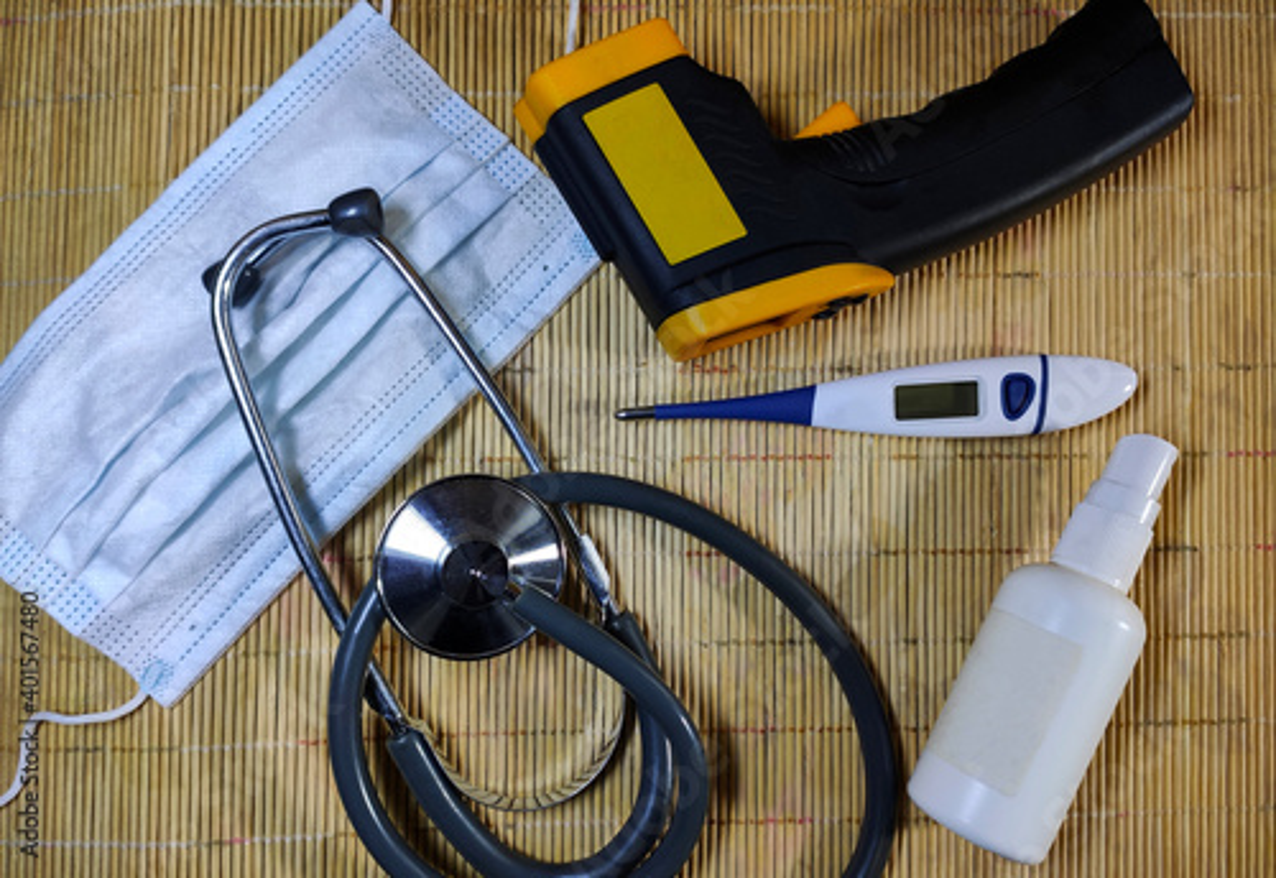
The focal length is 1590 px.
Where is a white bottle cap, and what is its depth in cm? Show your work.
Position in the image: (1119, 514)
Edge pixels: (1088, 575), (1154, 437)
Apparent size = √((1154 - 1088)² + (575 - 437)²) = 153 px
Actual size ≈ 3.7 cm
Depth = focal length · actual size / apparent size = 1590 · 3.7 / 153 = 38.5 cm
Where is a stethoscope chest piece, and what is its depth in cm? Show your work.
Position in the image: (468, 565)
Edge pixels: (399, 631), (534, 496)
Apparent size = √((534 - 399)² + (631 - 496)²) = 191 px
Actual size ≈ 4.6 cm
Depth = focal length · actual size / apparent size = 1590 · 4.6 / 191 = 38.3 cm
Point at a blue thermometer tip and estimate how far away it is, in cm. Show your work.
Position in the image: (733, 409)
Edge pixels: (616, 414), (812, 404)
Apparent size = √((812 - 616)² + (414 - 404)²) = 196 px
Actual size ≈ 5.1 cm
Depth = focal length · actual size / apparent size = 1590 · 5.1 / 196 = 41.4 cm
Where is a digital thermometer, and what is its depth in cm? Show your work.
Position in the image: (937, 401)
Edge pixels: (621, 417), (1136, 381)
Apparent size = √((1136 - 621)² + (417 - 381)²) = 516 px
Actual size ≈ 13.4 cm
Depth = focal length · actual size / apparent size = 1590 · 13.4 / 516 = 41.3 cm
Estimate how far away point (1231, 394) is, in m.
0.425
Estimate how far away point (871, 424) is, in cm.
41.4
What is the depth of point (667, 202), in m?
0.394
